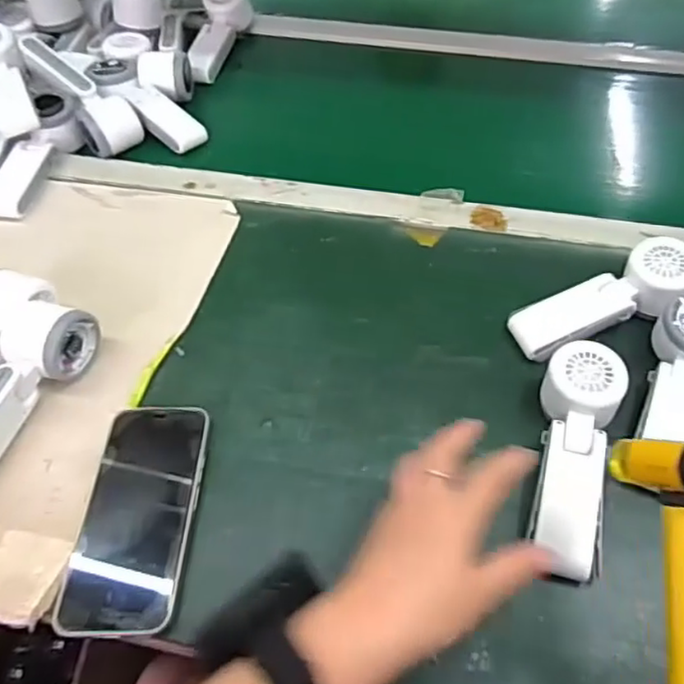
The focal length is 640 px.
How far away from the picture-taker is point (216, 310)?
59.8 cm

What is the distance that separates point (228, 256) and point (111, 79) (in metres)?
0.30

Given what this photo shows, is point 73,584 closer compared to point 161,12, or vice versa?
point 73,584

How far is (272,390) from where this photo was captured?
21.51 inches

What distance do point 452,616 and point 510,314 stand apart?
0.28m

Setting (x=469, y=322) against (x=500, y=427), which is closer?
(x=500, y=427)

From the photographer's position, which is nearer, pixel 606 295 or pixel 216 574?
pixel 216 574

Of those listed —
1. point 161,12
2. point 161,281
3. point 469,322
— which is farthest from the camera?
point 161,12

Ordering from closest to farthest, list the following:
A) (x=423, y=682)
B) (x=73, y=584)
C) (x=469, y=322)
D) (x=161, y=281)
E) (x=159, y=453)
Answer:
(x=423, y=682) < (x=73, y=584) < (x=159, y=453) < (x=469, y=322) < (x=161, y=281)

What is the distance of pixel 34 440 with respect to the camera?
53.2cm

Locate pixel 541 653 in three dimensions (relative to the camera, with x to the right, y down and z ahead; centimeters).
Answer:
(13.0, 20.0, 42.0)

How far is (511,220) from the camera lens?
632mm

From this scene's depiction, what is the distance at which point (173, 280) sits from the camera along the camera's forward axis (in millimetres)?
617

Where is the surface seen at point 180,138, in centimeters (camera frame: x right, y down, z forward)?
(-18.2, -23.2, 72.3)

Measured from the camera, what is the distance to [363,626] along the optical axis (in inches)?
13.09

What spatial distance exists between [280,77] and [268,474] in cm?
61.7

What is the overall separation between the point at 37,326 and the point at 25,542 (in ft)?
0.56

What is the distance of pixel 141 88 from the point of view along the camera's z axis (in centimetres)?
75.6

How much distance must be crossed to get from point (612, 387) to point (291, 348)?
0.27 metres

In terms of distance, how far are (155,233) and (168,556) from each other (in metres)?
0.33

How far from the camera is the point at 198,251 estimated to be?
0.64m

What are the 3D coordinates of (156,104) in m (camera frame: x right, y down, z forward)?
(-0.215, -0.278, 0.743)

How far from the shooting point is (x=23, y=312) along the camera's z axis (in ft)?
1.82
